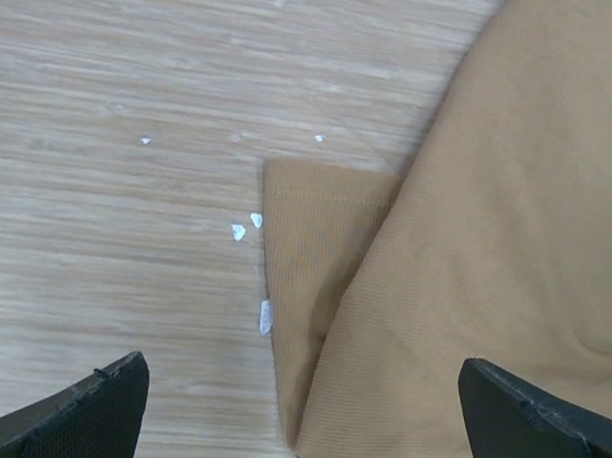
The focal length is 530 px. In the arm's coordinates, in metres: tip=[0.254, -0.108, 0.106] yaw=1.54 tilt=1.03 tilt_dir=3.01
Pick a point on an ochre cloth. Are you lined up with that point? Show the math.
Ochre cloth: pixel (556, 240)
Going straight down, the gripper lands at: (275, 374)
Error right in the image ≈ 0.146 m
Error up in the image ≈ 0.070 m
Image right, in the arm's axes = (cos(yaw), sin(yaw)) = (cos(1.54), sin(1.54)) = (0.031, 1.000)
Image up, in the arm's axes = (-sin(yaw), cos(yaw)) = (-1.000, 0.031)
Move = error right × image right + error up × image up = 0.146 × (0.031, 1.000) + 0.070 × (-1.000, 0.031) = (-0.065, 0.148) m
Goal = tip + move = (0.254, -0.108) + (-0.065, 0.148) = (0.189, 0.040) m
Distance to move = √((-0.065)² + 0.148²) = 0.162 m
Lined up (within 0.02 m)? 0.162 ≥ 0.02, so no
